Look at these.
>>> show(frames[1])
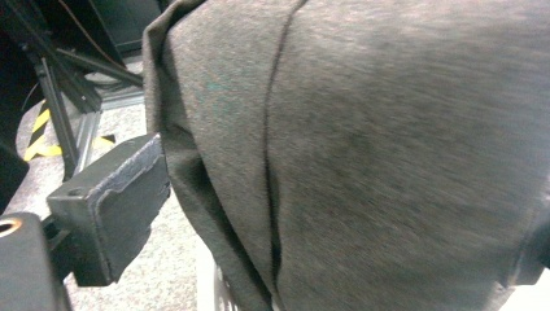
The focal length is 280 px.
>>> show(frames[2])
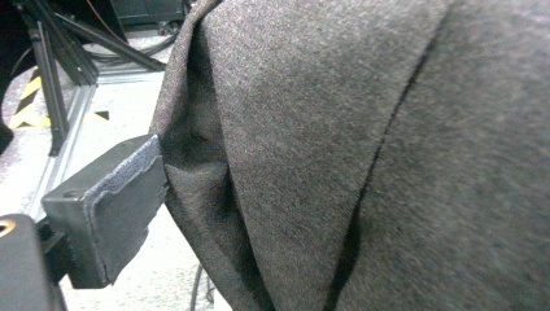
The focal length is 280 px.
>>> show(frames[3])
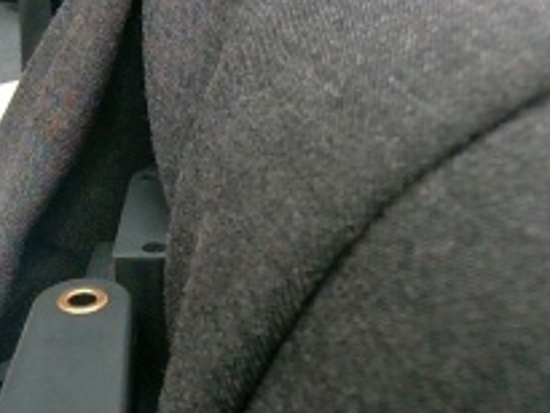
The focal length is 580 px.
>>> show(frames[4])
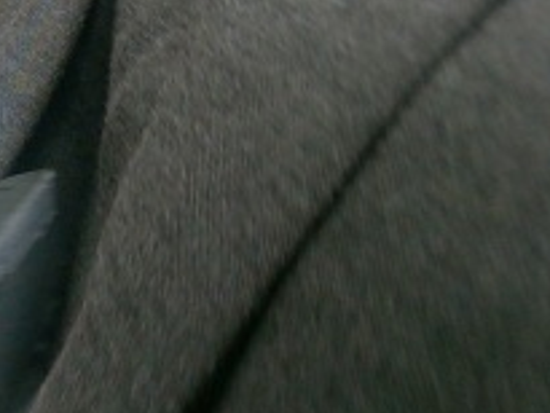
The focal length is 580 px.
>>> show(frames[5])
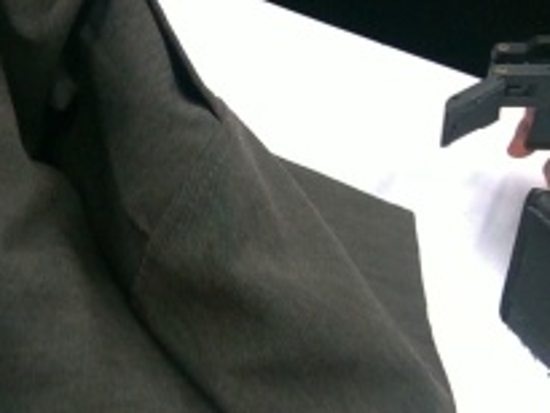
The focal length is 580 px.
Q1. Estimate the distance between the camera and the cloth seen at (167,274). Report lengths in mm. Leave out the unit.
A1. 184

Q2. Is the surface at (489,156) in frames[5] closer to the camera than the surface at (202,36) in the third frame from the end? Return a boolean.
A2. false

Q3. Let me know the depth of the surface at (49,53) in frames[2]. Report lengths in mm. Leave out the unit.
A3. 965

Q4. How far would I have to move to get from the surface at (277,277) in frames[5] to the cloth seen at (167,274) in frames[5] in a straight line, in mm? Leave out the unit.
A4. 35

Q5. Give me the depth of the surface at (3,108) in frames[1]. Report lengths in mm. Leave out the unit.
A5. 1057

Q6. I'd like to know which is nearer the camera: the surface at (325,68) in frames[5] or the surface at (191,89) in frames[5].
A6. surface at (191,89) in frames[5]

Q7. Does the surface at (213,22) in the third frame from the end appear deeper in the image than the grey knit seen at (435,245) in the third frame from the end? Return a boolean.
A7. true

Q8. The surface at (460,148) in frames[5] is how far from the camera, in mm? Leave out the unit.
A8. 434

